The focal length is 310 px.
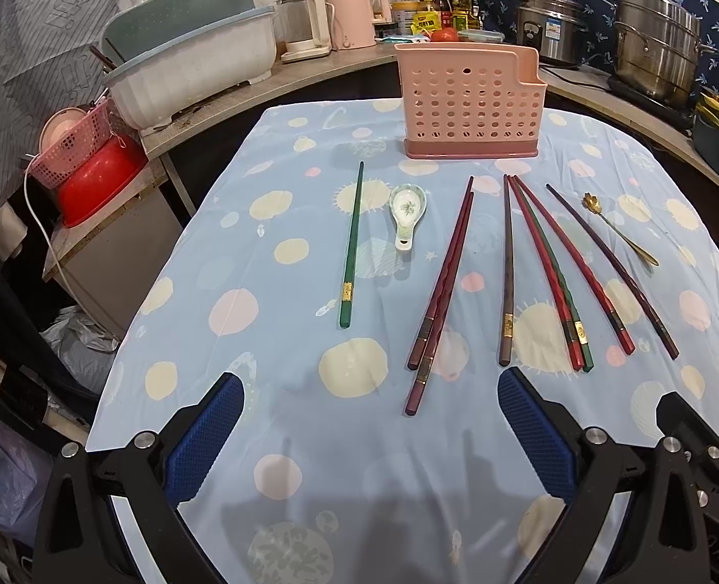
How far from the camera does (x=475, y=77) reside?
274 millimetres

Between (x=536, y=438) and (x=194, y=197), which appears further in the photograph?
(x=194, y=197)

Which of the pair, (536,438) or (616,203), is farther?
(616,203)

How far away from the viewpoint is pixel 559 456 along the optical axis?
62mm

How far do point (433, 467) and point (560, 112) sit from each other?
0.579 meters

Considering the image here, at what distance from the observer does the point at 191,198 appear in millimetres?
588

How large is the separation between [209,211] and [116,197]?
39.3cm

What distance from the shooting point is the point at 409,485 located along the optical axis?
6.10 inches

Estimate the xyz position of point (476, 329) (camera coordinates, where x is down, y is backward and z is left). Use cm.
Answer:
(2.7, -21.6, -8.4)

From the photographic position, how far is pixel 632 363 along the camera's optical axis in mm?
171

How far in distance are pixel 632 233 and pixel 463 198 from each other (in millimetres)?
202

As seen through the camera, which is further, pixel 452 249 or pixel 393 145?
pixel 393 145

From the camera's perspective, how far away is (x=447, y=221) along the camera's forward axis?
0.289 m

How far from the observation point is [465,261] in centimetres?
25.6

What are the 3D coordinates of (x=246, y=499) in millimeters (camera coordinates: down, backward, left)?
(129, -154, 71)

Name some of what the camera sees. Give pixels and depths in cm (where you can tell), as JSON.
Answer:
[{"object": "white tub", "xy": [190, 77], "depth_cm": 46.0}, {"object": "gold spoon", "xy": [617, 230], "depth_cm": 24.8}, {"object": "pink perforated utensil holder", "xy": [471, 102], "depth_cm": 30.1}, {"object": "red basin", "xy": [98, 178]}, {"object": "white ceramic spoon", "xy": [405, 215], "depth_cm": 29.9}]

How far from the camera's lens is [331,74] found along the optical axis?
56.2cm

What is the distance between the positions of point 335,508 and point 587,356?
0.198m
